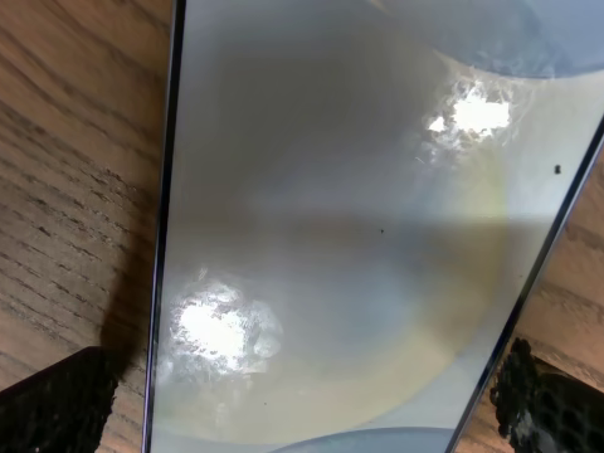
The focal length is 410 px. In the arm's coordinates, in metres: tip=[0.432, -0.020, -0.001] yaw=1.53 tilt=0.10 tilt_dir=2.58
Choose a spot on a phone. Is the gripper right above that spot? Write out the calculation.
Phone: pixel (374, 189)
Going straight down, the gripper lands at: (307, 363)
Gap right in the image: about 0.012 m
Gap up in the image: about 0.044 m
Image right, in the arm's axes = (cos(yaw), sin(yaw)) = (cos(1.53), sin(1.53)) = (0.041, 0.999)
Image up, in the arm's axes = (-sin(yaw), cos(yaw)) = (-0.999, 0.041)
Move = gap right * image right + gap up * image up = 0.012 * (0.041, 0.999) + 0.044 * (-0.999, 0.041) = (-0.043, 0.014) m
Goal = tip + move = (0.432, -0.020) + (-0.043, 0.014) = (0.389, -0.006) m
Length of the move = sqrt((-0.043)^2 + 0.014^2) = 0.045 m
Lined up (within 0.02 m)? 0.045 >= 0.02, so no
